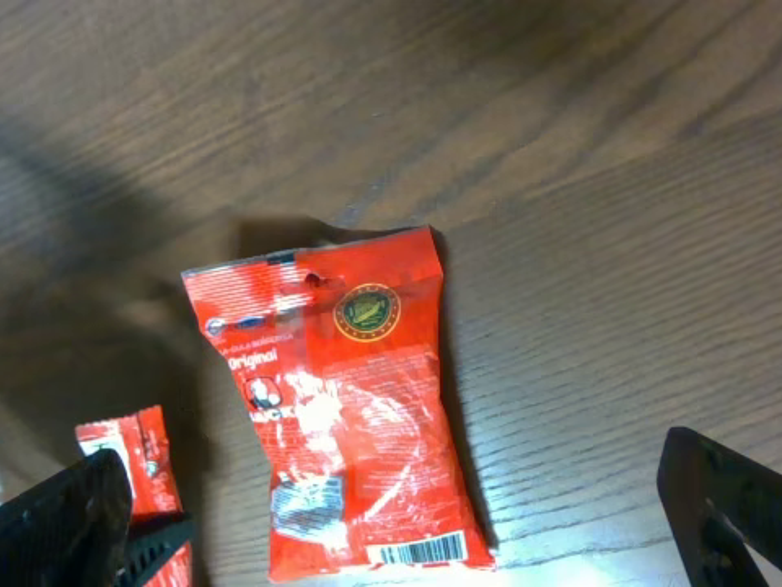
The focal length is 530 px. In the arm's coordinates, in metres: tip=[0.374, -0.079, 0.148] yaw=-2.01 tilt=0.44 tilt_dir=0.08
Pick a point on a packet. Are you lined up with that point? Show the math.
Packet: pixel (316, 317)
Going straight down, the gripper lands at: (457, 350)
Offset right in the image ≈ -0.058 m
Offset up in the image ≈ 0.017 m
Image right, in the arm's axes = (cos(yaw), sin(yaw)) = (cos(-2.01), sin(-2.01)) = (-0.425, -0.905)
Image up, in the arm's axes = (-sin(yaw), cos(yaw)) = (0.905, -0.425)
Move = offset right × image right + offset up × image up = -0.058 × (-0.425, -0.905) + 0.017 × (0.905, -0.425) = (0.040, 0.045) m
Goal = tip + move = (0.374, -0.079) + (0.040, 0.045) = (0.414, -0.034) m
Distance to move = √(0.040² + 0.045²) = 0.060 m
Lined up (within 0.02 m)? 0.060 ≥ 0.02, so no
